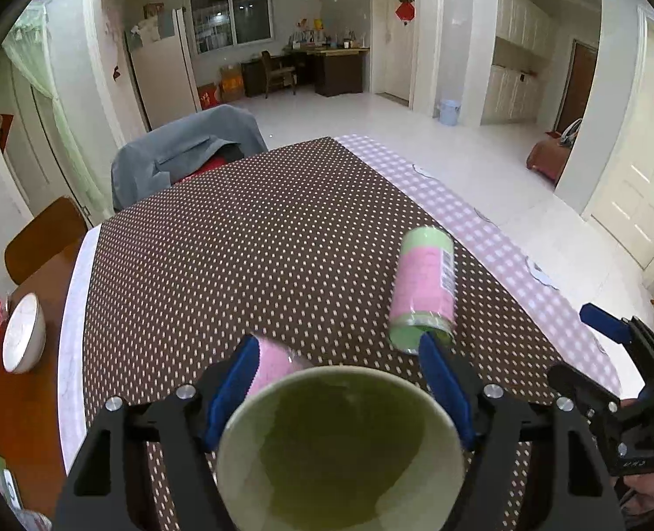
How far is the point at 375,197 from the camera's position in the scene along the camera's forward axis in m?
0.441

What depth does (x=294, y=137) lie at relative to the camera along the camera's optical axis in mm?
2308

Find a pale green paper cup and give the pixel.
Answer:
[340, 451]

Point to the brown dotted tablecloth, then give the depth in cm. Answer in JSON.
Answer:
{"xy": [247, 246], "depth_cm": 38.5}

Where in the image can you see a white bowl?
(22, 333)

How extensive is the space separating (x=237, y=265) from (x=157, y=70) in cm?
353.7

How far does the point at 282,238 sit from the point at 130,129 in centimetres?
257.6

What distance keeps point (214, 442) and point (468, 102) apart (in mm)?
3465

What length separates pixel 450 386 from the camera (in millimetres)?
80

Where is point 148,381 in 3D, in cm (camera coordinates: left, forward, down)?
(21.7, 25.0, 13.8)

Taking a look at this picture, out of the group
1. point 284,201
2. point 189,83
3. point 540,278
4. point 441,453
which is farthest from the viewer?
point 189,83

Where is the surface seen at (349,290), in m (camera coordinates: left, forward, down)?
(-0.027, 0.326, 0.030)

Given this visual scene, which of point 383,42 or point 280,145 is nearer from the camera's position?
point 280,145

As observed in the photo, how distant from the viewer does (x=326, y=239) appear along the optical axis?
0.384 meters

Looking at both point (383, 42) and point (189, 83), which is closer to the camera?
point (189, 83)

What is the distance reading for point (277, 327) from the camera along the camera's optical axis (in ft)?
0.979

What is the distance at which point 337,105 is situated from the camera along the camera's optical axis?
2.923 m

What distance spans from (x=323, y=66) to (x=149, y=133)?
10.762 ft

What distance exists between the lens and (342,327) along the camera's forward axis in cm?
29.3

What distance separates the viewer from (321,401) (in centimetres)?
9.4
